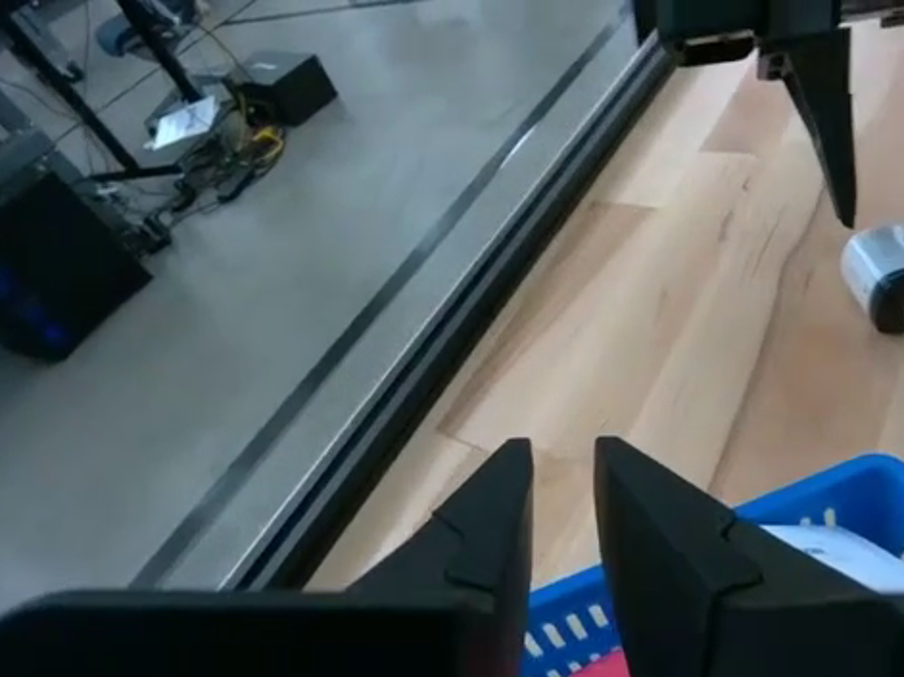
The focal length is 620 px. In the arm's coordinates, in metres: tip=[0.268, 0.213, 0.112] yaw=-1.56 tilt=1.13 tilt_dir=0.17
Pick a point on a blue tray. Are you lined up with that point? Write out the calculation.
Blue tray: at (851, 509)
Where the gripper would land, going straight down: (672, 667)
Error right in the image: about 0.056 m
Error up in the image: about 0.018 m
Image right, in the arm's axes = (cos(yaw), sin(yaw)) = (cos(-1.56), sin(-1.56)) = (0.011, -1.000)
Image up, in the arm's axes = (-sin(yaw), cos(yaw)) = (1.000, 0.011)
Move = error right * image right + error up * image up = 0.056 * (0.011, -1.000) + 0.018 * (1.000, 0.011) = (0.019, -0.056) m
Target = tip + move = (0.268, 0.213) + (0.019, -0.056) = (0.287, 0.157) m
Length of the move = sqrt(0.019^2 + (-0.056)^2) = 0.059 m
Lined up (within 0.02 m)? 0.059 >= 0.02, so no
